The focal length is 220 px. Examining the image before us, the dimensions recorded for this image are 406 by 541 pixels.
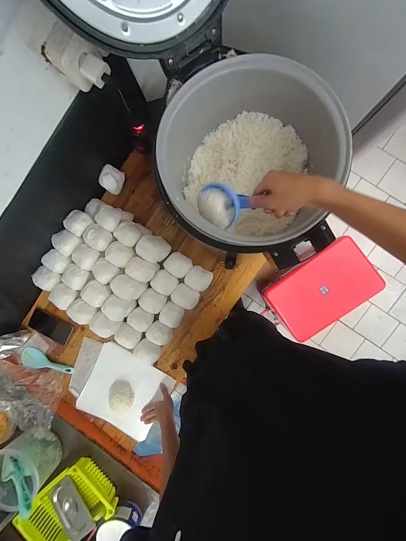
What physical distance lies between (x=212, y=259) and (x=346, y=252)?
2.135ft

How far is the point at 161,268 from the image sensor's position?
2.481 ft

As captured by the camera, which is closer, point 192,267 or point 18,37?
point 18,37

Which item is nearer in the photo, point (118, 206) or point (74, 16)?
point (74, 16)

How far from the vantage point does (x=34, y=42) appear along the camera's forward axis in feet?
1.323

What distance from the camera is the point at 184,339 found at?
760mm

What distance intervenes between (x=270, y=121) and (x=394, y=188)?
4.238ft

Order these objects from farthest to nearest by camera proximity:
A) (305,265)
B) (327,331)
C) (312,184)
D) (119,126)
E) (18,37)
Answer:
(327,331)
(305,265)
(119,126)
(18,37)
(312,184)

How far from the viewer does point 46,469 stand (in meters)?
0.695

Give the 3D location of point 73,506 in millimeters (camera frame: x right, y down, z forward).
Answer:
(-418, 761, 724)

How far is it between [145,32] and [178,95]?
0.097m

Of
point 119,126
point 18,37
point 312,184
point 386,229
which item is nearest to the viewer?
point 386,229

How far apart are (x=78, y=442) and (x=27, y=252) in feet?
2.157

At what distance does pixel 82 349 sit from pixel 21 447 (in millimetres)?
316

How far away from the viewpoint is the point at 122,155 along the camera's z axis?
72.9cm

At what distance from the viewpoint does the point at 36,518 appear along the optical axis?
0.719m

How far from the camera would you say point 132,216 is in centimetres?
75.4

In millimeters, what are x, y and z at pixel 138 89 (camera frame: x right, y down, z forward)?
(-187, -525, 649)

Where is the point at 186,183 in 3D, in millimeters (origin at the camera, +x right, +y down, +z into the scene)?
(-45, -237, 612)

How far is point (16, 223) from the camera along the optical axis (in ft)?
1.906

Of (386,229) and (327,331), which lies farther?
(327,331)

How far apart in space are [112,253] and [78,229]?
0.132 metres

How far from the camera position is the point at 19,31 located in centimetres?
37.8
